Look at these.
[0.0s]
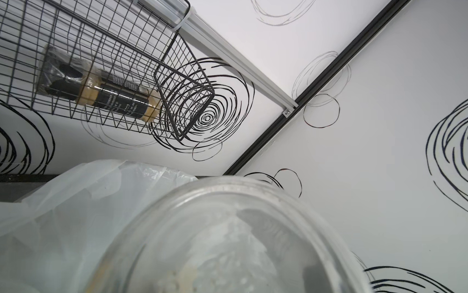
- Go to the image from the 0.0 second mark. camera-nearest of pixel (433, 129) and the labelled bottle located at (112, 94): The labelled bottle located at (112, 94)
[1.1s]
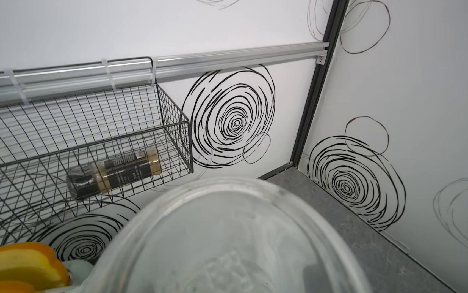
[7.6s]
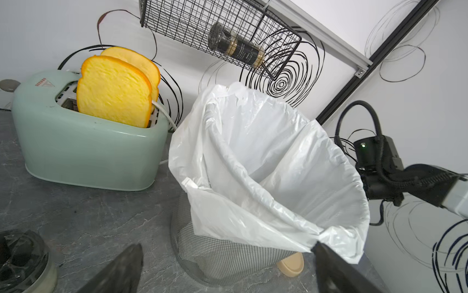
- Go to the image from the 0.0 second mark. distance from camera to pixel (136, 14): 0.260m
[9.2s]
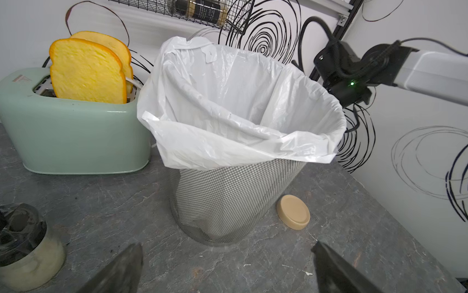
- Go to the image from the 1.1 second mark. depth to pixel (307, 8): 0.482m
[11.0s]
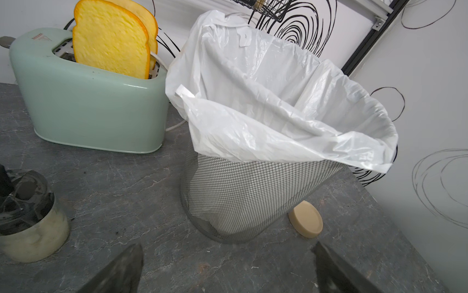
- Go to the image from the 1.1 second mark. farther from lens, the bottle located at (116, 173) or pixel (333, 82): Pixel (333, 82)
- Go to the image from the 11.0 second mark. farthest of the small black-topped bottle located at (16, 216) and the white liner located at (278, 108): The small black-topped bottle
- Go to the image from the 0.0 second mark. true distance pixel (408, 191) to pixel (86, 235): 0.697m
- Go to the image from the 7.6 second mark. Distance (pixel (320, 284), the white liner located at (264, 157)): 0.336m
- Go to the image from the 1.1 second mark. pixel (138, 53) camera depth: 0.324m
